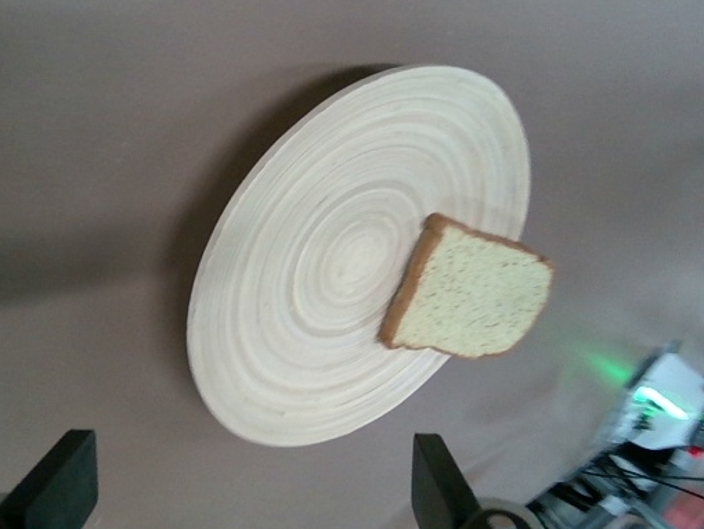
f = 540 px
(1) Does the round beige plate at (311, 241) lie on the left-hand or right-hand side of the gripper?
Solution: Right.
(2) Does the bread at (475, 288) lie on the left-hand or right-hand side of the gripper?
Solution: Right.
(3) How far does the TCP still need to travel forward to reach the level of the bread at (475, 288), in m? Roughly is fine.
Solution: Approximately 0.27 meters.
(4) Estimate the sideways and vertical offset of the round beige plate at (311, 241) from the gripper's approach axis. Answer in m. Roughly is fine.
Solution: 0.02 meters to the right / 0.04 meters up.
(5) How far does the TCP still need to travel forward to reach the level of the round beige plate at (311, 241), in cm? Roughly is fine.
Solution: Approximately 20 centimeters.
